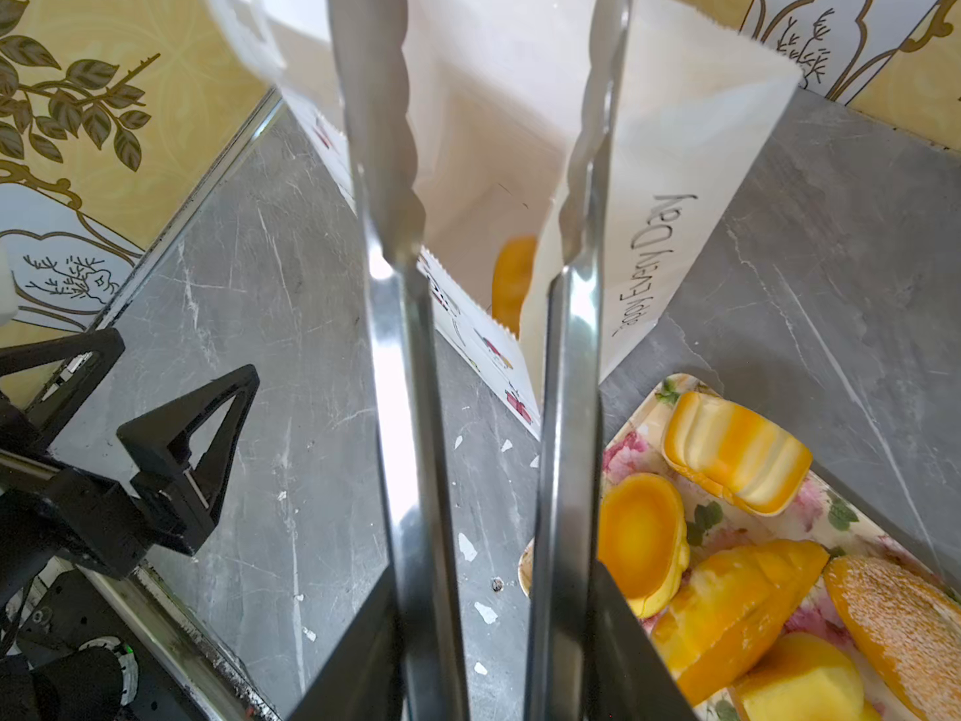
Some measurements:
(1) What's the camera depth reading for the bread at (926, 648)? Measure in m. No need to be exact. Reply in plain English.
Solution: The bread at (926, 648) appears at a camera distance of 0.27m.
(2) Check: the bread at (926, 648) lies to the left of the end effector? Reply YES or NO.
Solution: NO
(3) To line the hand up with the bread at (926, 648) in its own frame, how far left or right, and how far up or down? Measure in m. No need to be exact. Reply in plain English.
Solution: Aligning the claw with the bread at (926, 648) in gripper coordinates takes 0.27m to the right and 0.19m down.
